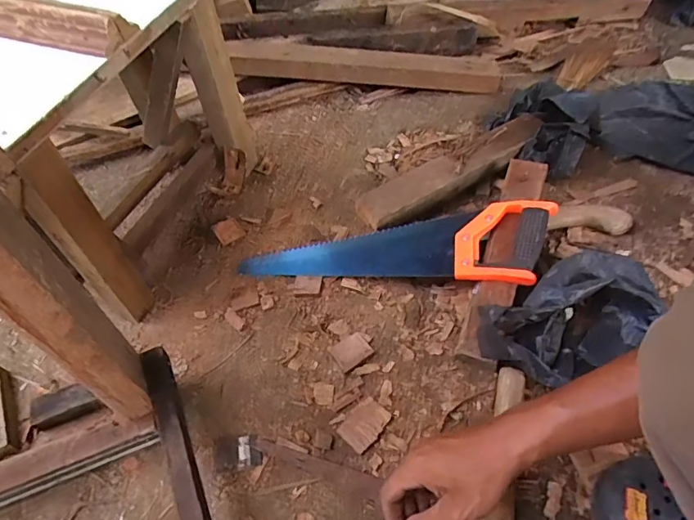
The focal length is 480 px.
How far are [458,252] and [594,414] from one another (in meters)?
0.301

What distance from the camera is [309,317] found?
0.640m

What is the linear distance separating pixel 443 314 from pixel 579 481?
0.802ft

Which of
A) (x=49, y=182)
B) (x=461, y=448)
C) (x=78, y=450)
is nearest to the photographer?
(x=461, y=448)

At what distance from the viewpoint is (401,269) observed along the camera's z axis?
25.14 inches

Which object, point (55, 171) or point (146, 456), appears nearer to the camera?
point (55, 171)

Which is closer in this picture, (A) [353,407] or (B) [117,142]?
(A) [353,407]

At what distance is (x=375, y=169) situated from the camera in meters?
0.811

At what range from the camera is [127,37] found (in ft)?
1.619

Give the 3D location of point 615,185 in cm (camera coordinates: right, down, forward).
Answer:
(42.3, -11.8, 75.1)

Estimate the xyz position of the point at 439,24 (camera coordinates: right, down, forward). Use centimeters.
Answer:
(17.6, -44.5, 89.9)

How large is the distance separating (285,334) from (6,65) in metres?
0.419

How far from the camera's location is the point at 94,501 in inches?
20.57

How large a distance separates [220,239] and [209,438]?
0.292 meters

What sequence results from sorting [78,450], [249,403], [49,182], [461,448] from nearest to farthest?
[461,448] < [49,182] < [78,450] < [249,403]

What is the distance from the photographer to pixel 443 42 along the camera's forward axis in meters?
0.908

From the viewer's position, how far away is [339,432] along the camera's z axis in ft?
1.814

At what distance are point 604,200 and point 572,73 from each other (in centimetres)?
28.6

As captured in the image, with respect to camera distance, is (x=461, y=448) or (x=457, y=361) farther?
(x=457, y=361)

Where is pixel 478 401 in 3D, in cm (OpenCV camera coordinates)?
(15.8, 17.0, 57.0)

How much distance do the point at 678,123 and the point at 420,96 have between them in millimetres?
437

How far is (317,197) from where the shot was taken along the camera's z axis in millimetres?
764

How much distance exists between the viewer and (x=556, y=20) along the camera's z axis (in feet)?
3.259
